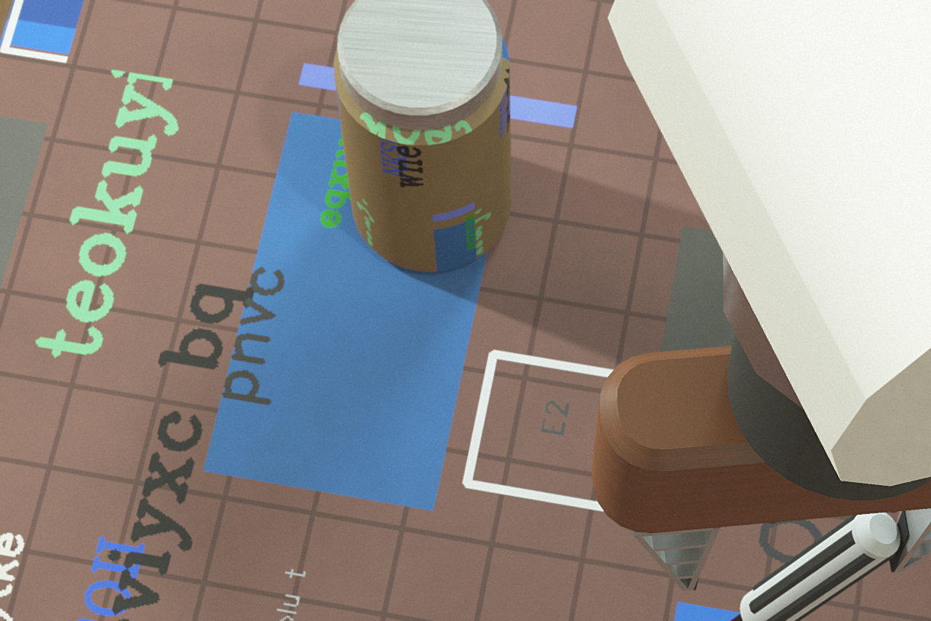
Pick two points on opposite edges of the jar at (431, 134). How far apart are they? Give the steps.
Real size ≈ 6.4 cm
Endpoints: (342, 136), (510, 134)
Size in the image = √((510 - 342)² + (136 - 134)²) = 168 px
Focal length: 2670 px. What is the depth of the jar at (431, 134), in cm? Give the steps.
Distance = focal length · real size / size in the image = 2670 · 6.4 / 168 = 101.7 cm
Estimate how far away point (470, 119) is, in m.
0.97
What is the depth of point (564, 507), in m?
1.04
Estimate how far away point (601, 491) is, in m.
0.73
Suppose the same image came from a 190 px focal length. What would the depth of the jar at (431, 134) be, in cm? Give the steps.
Distance = focal length · real size / size in the image = 190 · 6.4 / 168 = 7.2 cm
